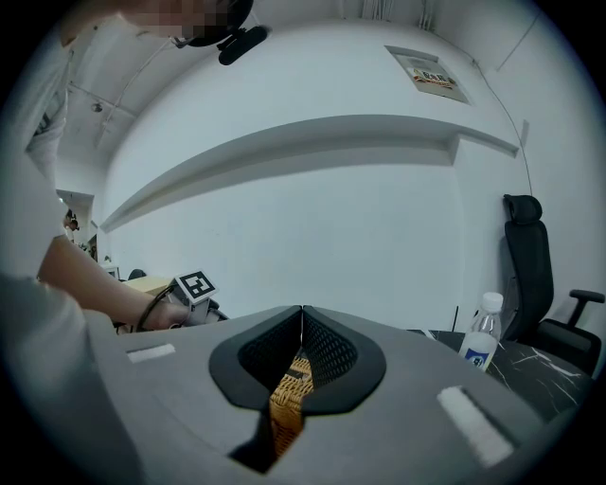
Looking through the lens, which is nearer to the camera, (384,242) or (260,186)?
(384,242)

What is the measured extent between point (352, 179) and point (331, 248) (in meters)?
0.335

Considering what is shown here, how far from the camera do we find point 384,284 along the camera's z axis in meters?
0.582

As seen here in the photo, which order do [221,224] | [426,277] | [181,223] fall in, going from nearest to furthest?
1. [426,277]
2. [221,224]
3. [181,223]

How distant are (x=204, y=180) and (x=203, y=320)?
894 millimetres

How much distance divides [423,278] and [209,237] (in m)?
1.159

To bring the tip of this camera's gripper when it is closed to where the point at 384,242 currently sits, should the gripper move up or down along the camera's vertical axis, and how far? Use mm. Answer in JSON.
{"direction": "up", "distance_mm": 34}

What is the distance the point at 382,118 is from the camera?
450 millimetres

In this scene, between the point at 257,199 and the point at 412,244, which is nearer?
the point at 412,244

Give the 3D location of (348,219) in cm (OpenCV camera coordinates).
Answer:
(20.6, -8.3, 61.8)

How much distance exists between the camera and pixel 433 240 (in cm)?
53.8

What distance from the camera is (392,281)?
1.889 ft

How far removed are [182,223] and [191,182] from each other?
286 millimetres

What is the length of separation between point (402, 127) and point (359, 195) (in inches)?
15.80

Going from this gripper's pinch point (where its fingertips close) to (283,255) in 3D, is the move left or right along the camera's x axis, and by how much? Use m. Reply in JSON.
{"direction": "left", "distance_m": 0.085}

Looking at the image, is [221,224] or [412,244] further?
[221,224]

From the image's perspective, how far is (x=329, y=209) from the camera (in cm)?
63.3

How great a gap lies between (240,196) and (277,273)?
45.3 cm

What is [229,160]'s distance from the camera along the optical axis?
71.2 cm

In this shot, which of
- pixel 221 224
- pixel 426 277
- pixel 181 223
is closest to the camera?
pixel 426 277

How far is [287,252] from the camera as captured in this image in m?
0.668

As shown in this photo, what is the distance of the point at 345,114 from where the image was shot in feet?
1.486

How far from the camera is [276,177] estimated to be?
0.679 m

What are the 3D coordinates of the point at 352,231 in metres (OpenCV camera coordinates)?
(0.222, -0.028, 0.615)

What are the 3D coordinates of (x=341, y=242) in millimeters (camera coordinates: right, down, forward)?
(172, 19, 624)

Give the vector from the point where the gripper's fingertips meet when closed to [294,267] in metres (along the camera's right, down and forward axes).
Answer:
(-0.031, 0.088, 0.556)

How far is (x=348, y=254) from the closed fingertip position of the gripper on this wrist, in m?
0.554
